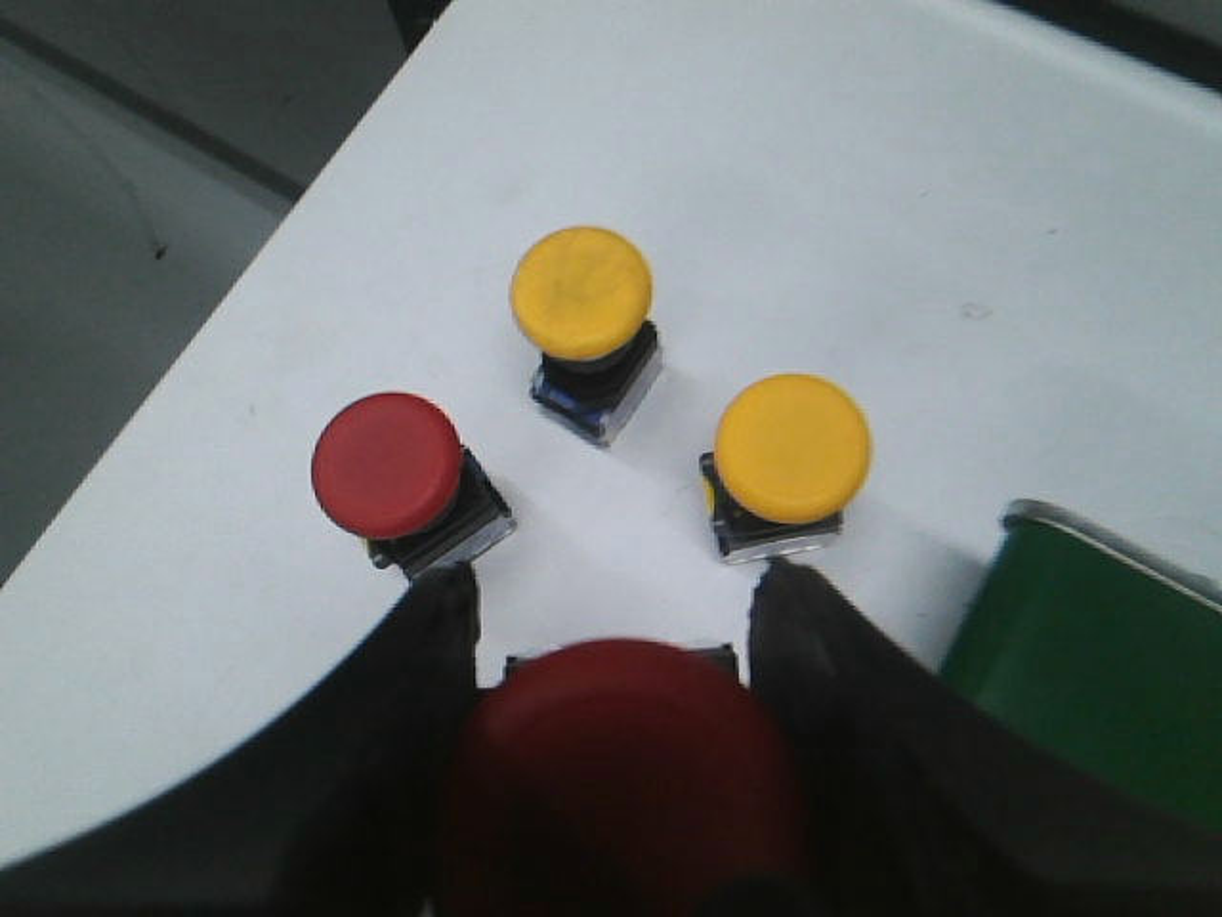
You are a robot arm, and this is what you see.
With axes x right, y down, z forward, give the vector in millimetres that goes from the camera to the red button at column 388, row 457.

(-57, 10, 238)

